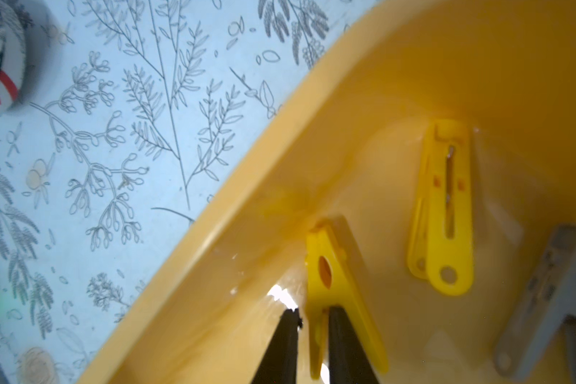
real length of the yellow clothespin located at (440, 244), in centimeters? ~5.5 centimeters
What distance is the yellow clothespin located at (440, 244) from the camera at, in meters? ~0.076 meters
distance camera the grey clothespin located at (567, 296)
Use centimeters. ~8.0 centimeters
